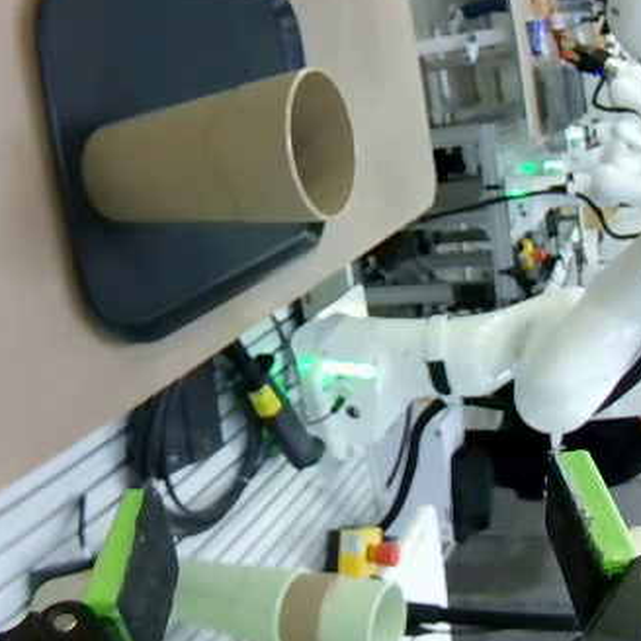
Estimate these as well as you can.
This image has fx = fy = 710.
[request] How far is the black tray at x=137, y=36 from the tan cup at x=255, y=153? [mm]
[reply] The distance is about 190 mm.
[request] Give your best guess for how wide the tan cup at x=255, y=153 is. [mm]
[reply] Best guess: 72 mm.
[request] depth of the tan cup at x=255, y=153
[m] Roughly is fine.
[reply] About 0.36 m.
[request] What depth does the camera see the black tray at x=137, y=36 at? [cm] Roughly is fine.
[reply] About 49 cm.
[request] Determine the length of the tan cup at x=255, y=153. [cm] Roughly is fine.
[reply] My estimate is 17 cm.
